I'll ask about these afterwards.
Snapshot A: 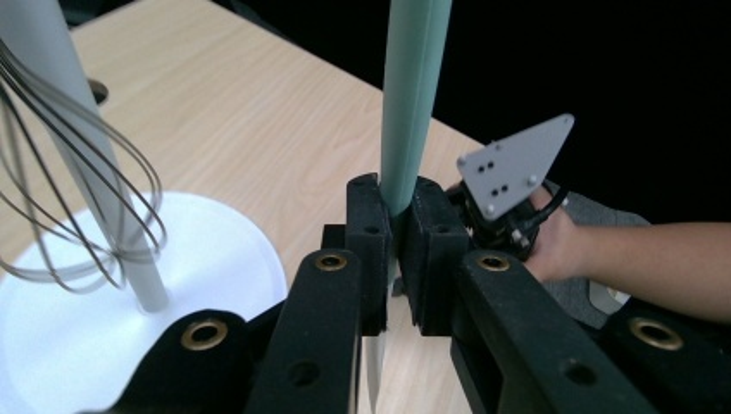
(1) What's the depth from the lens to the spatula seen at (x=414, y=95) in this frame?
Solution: 3.0 inches
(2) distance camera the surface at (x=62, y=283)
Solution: 10.8 inches
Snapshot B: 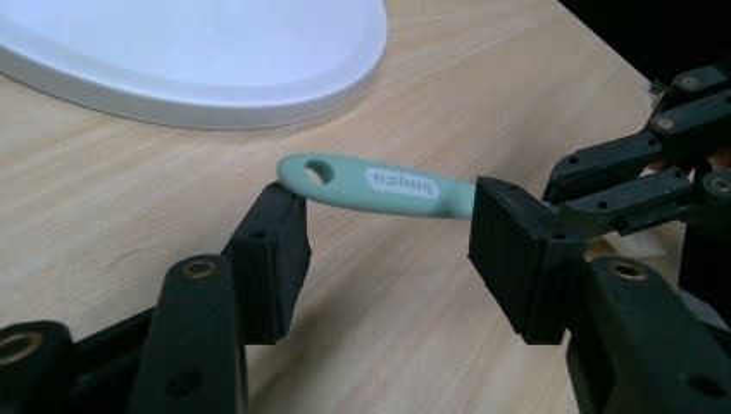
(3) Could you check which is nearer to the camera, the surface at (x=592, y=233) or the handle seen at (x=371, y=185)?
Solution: the handle seen at (x=371, y=185)
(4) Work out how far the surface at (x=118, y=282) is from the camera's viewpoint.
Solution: 4.1 inches
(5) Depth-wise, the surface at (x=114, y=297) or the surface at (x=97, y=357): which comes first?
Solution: the surface at (x=97, y=357)
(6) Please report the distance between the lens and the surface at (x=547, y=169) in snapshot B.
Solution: 8.9 inches
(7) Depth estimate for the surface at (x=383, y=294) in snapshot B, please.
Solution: 5.3 inches
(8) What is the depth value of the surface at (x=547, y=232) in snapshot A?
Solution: 12.7 inches
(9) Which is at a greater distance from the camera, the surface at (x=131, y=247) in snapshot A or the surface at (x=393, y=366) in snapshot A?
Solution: the surface at (x=393, y=366) in snapshot A
